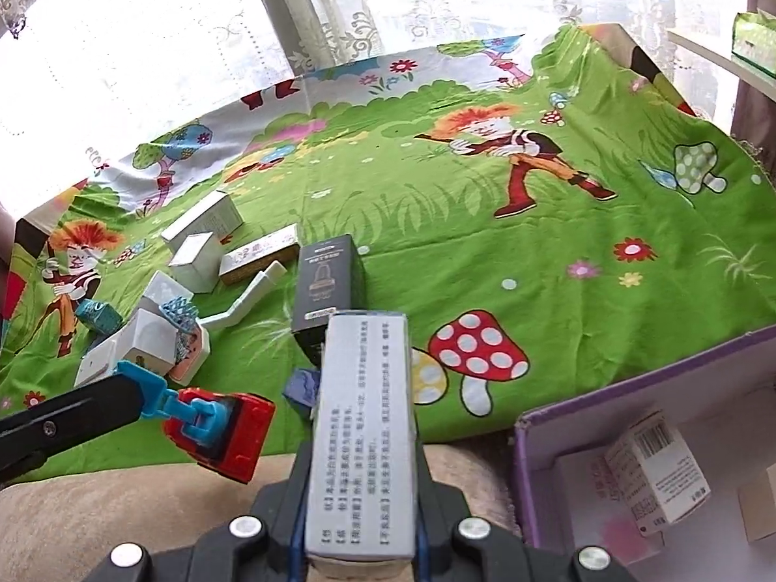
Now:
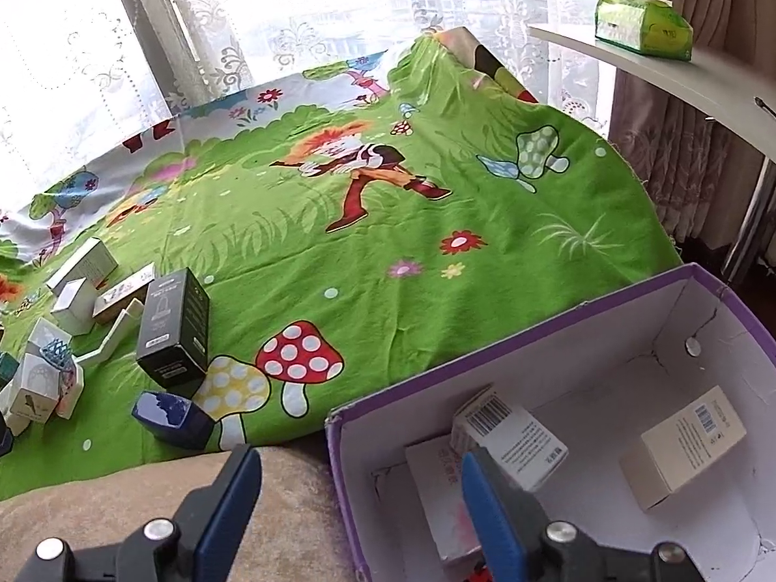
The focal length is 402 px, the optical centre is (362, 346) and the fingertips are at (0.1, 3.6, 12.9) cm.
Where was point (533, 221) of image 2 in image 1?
[698, 240]
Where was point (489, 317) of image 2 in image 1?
[667, 334]
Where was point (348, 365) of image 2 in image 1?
[535, 365]
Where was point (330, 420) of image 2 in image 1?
[522, 424]
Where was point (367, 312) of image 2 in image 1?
[550, 311]
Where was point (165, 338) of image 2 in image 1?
[331, 312]
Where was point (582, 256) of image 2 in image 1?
[743, 284]
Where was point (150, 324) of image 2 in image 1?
[308, 293]
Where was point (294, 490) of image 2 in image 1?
[478, 497]
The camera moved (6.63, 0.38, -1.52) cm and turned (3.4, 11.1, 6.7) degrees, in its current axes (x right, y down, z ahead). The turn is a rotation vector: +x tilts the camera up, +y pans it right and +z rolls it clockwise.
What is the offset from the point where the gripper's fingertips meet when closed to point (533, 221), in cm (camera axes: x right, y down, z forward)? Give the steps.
Match in image 1: (698, 240)
Lens distortion: too large to triangulate
Depth by eye: about 28.2 cm
Right of the camera: about 13.3 cm
Down from the camera: about -9.7 cm
Offset = (right, down, depth) - fingertips = (13.3, -9.7, 28.2) - (0.1, 3.6, 12.9) = (13.2, -13.3, 15.3) cm
Between the fingers? no
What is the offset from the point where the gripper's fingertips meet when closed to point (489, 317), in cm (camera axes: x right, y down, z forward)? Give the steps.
Match in image 1: (667, 334)
Lens distortion: too large to triangulate
Depth by eye: about 24.4 cm
Right of the camera: about 8.0 cm
Down from the camera: about -1.8 cm
Offset = (right, down, depth) - fingertips = (8.0, -1.8, 24.4) - (0.1, 3.6, 12.9) = (7.9, -5.4, 11.5) cm
Between the fingers? no
